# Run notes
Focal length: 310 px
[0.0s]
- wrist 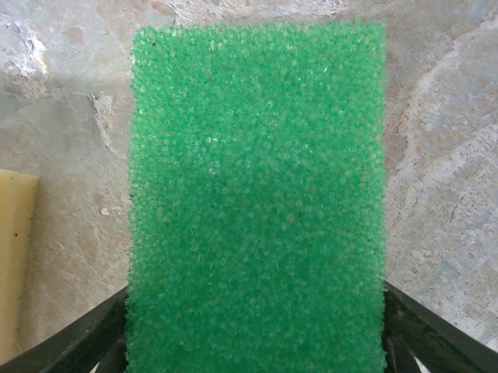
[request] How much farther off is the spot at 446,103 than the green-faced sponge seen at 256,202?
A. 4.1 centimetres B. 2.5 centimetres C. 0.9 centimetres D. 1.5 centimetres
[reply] A
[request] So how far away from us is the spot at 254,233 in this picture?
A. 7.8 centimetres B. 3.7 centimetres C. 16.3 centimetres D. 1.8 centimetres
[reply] A
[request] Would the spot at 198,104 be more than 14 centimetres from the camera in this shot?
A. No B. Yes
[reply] A
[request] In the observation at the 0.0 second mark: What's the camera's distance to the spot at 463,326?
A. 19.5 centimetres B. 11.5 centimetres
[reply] B
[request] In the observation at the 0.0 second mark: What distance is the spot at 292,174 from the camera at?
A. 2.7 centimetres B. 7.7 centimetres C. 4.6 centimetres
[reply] B
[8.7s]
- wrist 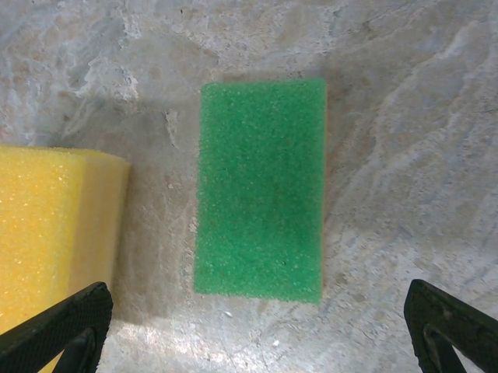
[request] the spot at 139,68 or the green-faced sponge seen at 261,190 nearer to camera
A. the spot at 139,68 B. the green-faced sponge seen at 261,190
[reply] B
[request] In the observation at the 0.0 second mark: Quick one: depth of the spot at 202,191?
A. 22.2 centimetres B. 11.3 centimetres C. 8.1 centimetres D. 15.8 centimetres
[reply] C
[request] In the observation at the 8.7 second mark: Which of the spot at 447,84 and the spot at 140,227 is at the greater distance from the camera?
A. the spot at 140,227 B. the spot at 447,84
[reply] A
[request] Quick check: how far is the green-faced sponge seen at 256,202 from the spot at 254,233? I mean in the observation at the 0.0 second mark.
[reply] 0.8 centimetres
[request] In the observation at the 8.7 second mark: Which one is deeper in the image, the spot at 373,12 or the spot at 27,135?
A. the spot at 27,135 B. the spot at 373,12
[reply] A
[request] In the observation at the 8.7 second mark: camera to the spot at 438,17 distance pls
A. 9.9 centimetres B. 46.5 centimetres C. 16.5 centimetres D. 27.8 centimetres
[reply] C
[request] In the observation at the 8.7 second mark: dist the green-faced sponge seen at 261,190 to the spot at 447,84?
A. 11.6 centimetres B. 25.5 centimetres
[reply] A
